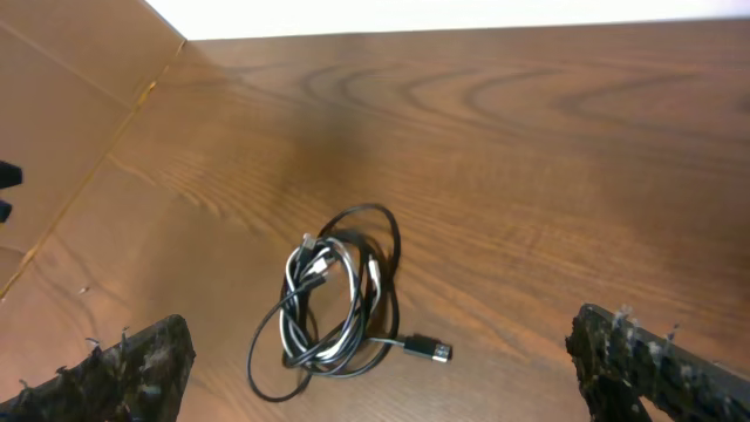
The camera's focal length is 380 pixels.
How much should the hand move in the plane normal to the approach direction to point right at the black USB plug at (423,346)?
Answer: Move the gripper 4.5 centimetres right and 17.7 centimetres down.
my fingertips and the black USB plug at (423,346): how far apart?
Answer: It measures 25.8 centimetres.
